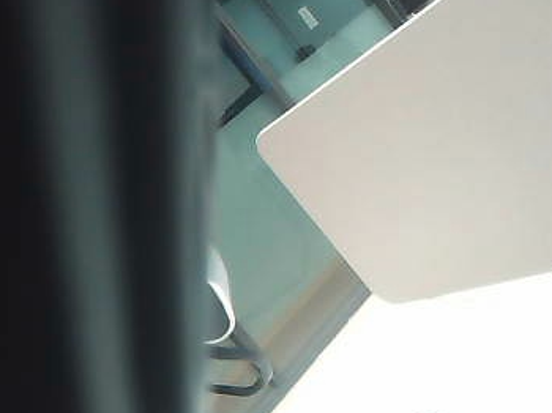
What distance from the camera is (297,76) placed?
3905mm

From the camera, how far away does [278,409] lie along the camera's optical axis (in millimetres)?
968

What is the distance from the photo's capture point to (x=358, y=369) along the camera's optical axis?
2.979ft

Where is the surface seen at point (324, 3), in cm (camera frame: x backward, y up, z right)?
(-395.4, 109.6, 25.7)

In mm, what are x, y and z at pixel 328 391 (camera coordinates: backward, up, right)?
(-906, -235, 67)

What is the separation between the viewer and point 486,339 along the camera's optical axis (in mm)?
766

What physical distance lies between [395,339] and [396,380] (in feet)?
0.314

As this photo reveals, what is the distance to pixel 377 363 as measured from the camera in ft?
2.900

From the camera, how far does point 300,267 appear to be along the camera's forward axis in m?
3.654

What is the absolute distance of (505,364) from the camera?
0.704 metres

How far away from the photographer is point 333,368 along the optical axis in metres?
0.959

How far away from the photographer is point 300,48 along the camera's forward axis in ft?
12.891

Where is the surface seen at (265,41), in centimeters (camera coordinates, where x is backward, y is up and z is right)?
(-387.6, 88.1, -5.7)
